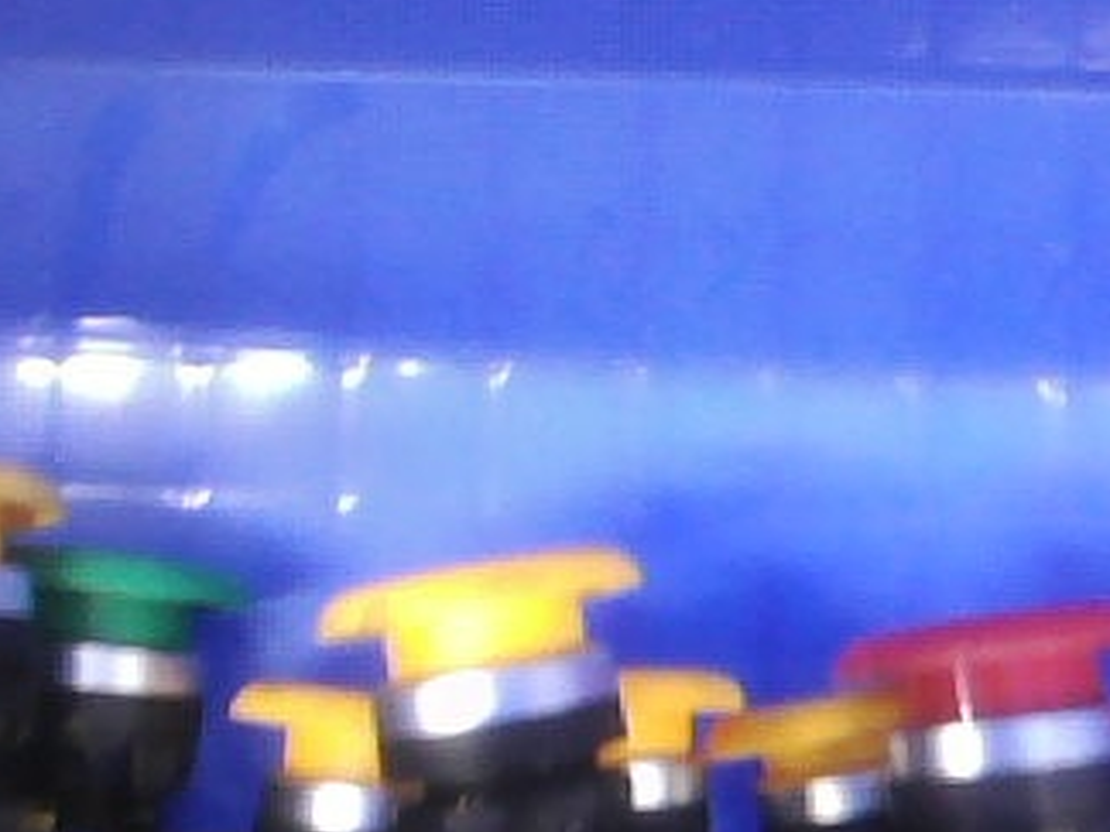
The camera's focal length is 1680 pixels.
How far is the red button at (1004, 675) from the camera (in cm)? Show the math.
Real size ≈ 1.2 cm
Opposite edges: (997, 613), (1009, 715)
Size in the image = √((1009 − 997)² + (715 − 613)²) = 103 px
Distance = focal length × real size ÷ size in the image = 1680 × 1.2 ÷ 103 = 19.6 cm
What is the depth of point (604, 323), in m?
0.256
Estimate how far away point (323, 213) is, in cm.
25.7
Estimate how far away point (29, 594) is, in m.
0.200
